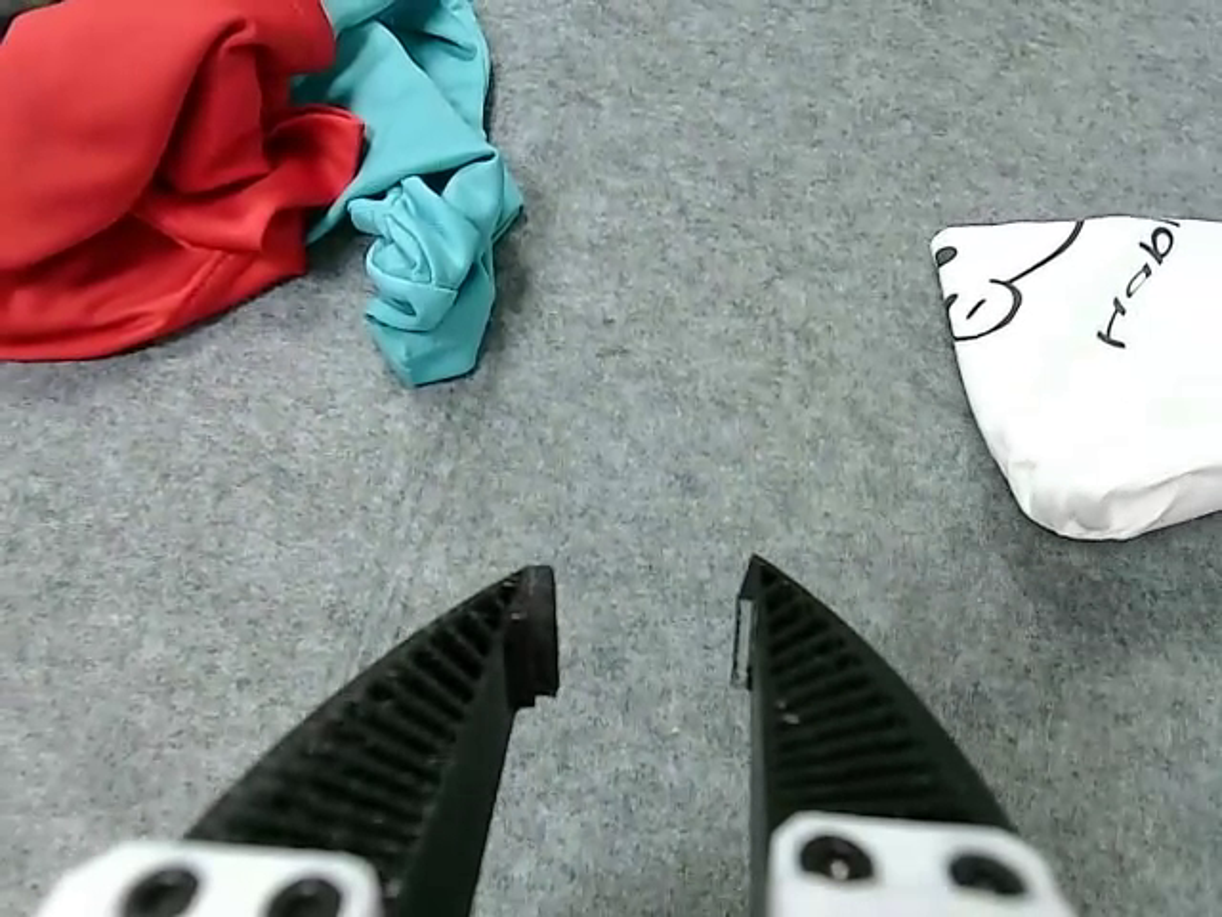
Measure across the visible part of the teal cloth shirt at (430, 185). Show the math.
True span ≈ 6.3 cm
Opposite edges: (341, 196), (510, 176)
Span in the image = √((510 − 341)² + (196 − 176)²) = 170 px
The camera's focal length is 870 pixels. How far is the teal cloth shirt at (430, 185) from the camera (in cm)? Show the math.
Distance = focal length × true span / span in the image = 870 × 6.3 / 170 = 32.2 cm
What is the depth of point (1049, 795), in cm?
26.9
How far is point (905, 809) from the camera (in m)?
0.08
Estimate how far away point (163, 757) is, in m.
0.27
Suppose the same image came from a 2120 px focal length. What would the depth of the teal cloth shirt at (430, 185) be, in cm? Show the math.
Distance = focal length × true span / span in the image = 2120 × 6.3 / 170 = 78.6 cm
